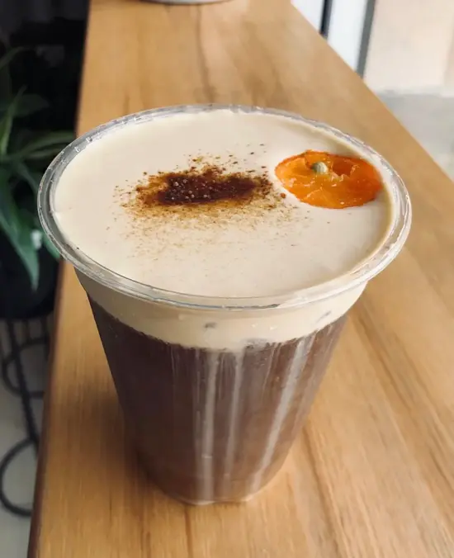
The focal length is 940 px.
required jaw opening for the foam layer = 3.4 inches.
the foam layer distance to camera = 10.1 inches.
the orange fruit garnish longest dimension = 1.3 inches.
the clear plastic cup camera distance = 9.4 inches.
